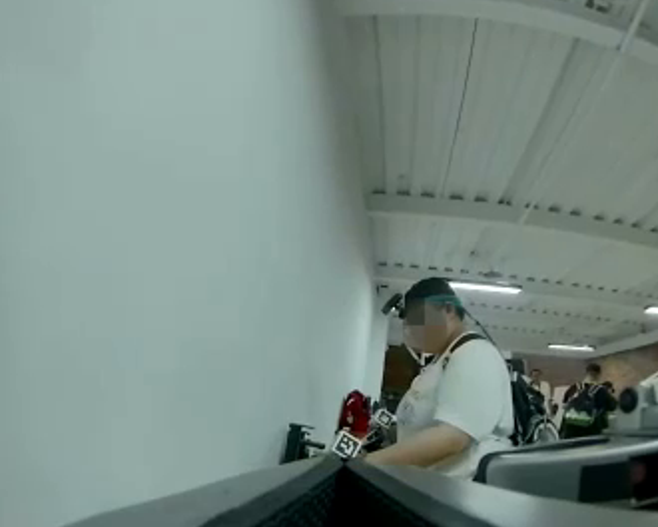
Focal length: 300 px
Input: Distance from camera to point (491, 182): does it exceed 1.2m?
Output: Yes
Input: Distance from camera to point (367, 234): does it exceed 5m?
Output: No
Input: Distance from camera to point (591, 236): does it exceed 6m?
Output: No
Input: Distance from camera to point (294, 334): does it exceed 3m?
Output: No
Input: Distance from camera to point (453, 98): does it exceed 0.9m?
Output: Yes
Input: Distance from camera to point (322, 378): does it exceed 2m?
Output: No
